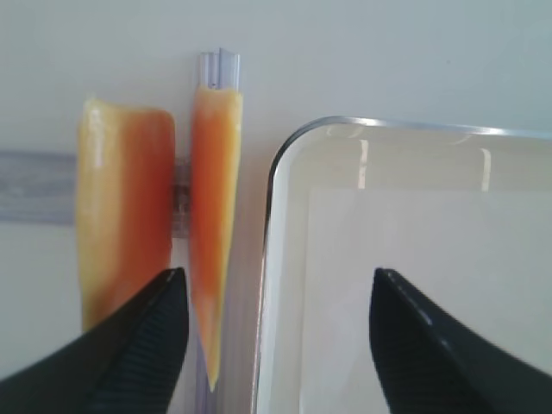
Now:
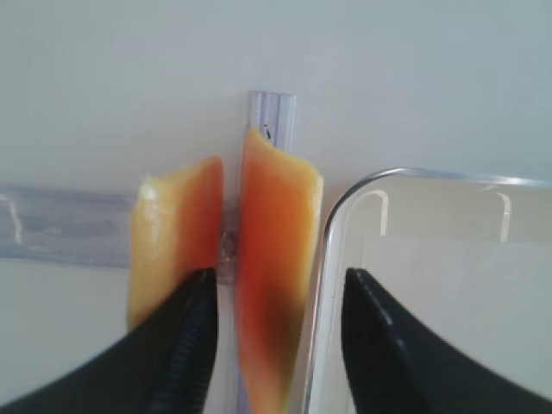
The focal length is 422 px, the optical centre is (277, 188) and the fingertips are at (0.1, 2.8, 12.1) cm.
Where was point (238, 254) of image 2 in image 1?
[191, 207]
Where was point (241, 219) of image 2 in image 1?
[192, 173]
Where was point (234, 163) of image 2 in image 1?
[185, 122]
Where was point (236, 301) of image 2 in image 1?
[191, 253]
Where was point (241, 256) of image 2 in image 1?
[193, 208]
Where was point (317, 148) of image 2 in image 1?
[262, 105]
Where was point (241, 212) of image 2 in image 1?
[192, 167]
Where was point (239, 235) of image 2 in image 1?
[191, 188]
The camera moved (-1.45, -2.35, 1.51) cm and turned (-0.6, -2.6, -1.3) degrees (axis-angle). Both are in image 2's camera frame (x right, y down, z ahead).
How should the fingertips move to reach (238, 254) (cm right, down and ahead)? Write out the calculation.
Same point in image 1: (191, 207)
Lens distortion: small
Corrected for the turn = (191, 207) rotated by (0.6, 2.6, 1.3) degrees = (210, 201)
Disparity in y = 201 - 254 = -53 px
Pixels from centre = 201 - 188 = 13 px
Depth = (focal length * move down - pixels from centre * move ahead) / disparity = (422 * (-2.35) - 13 * 1.51) / (-53) = (-991.7 - 19.63) / (-53) = -1011.33 / (-53) = 19.1 cm
Right of the camera = (x - centre x) * depth / focal length = (238 - 277) * 19.1 / 422 = -1.8 cm
Down from the camera = (y - centre y) * depth / focal length = (254 - 188) * 19.1 / 422 = 3.0 cm
From the fingertips = (right, down, depth) - fingertips = (-1.8, 3.0, 19.1) - (0.1, 2.8, 12.1) = (-1.9, 0.2, 7.0) cm
Would closing now pinch that exact spot? no
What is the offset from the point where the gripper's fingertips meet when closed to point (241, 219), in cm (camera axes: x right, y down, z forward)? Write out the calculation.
Same point in image 1: (192, 173)
Lens distortion: small
Corrected for the turn = (192, 173) rotated by (0.6, 2.6, 1.3) degrees = (212, 167)
Disparity in y = 167 - 219 = -52 px
Pixels from centre = 167 - 188 = -21 px
Depth = (focal length * move down - pixels from centre * move ahead) / disparity = (422 * (-2.35) - (-21) * 1.51) / (-52) = (-991.7 - (-31.71)) / (-52) = -959.99 / (-52) = 18.5 cm
Right of the camera = (x - centre x) * depth / focal length = (241 - 277) * 18.5 / 422 = -1.6 cm
Down from the camera = (y - centre y) * depth / focal length = (219 - 188) * 18.5 / 422 = 1.4 cm
From the fingertips = (right, down, depth) - fingertips = (-1.6, 1.4, 18.5) - (0.1, 2.8, 12.1) = (-1.7, -1.4, 6.4) cm
Would closing now pinch that exact spot? no
